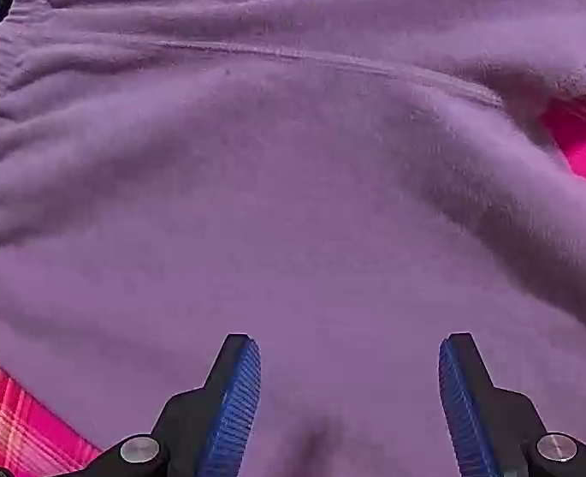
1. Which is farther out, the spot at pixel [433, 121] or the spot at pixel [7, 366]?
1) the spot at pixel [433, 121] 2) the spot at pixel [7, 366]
2
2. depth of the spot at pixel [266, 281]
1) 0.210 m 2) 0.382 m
1
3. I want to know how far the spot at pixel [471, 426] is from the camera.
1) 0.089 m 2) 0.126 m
1
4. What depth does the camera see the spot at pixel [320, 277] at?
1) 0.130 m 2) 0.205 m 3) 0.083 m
2
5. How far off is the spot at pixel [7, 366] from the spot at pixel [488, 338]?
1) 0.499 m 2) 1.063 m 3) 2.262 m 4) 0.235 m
4
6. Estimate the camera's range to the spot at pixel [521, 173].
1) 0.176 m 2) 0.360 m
1
